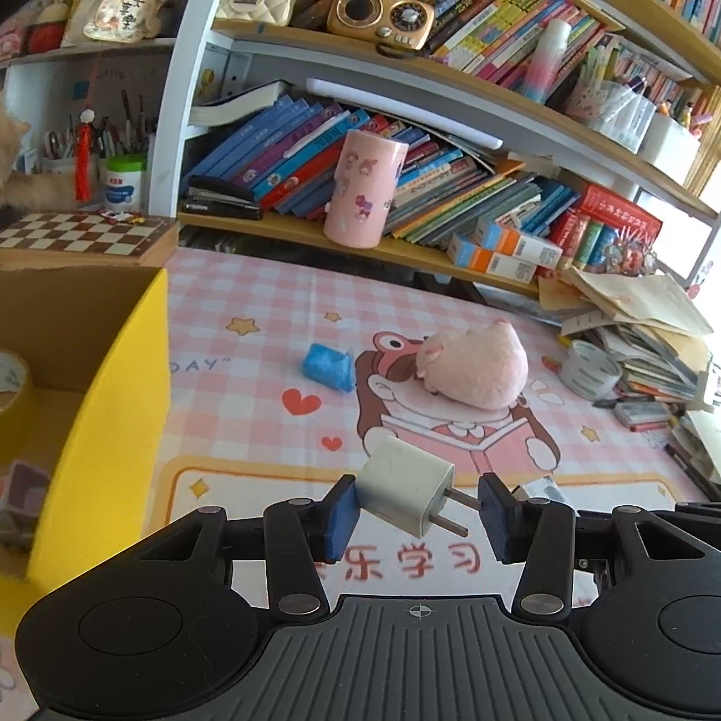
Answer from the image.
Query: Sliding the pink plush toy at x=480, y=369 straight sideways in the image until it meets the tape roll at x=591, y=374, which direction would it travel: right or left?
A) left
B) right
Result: B) right
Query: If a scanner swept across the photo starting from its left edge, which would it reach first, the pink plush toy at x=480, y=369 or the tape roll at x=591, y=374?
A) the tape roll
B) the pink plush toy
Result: B) the pink plush toy
